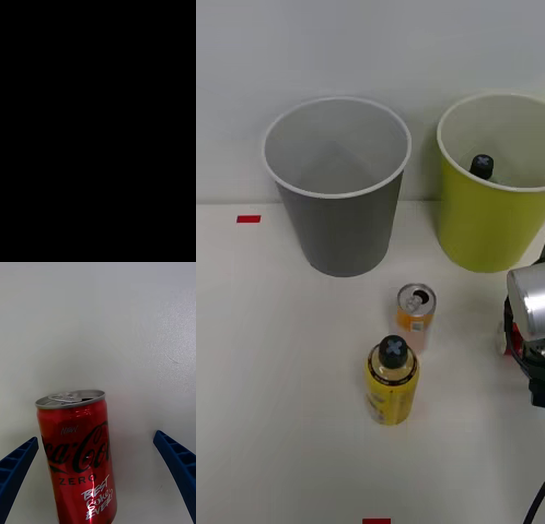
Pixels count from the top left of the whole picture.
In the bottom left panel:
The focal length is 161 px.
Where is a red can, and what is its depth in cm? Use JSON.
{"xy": [77, 454], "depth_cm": 10.2}
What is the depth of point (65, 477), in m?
0.106
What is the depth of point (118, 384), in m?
0.139
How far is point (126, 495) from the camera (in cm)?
15.9
